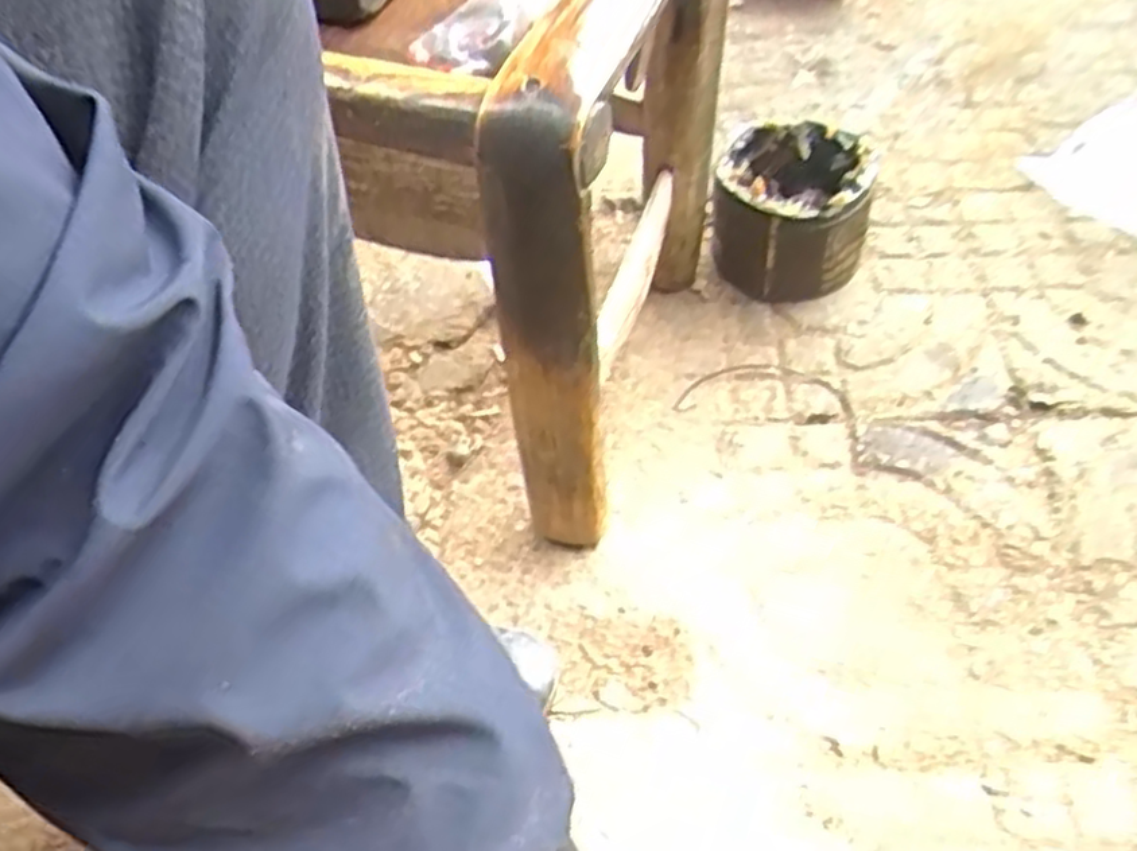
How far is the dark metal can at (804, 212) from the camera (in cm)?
75.1
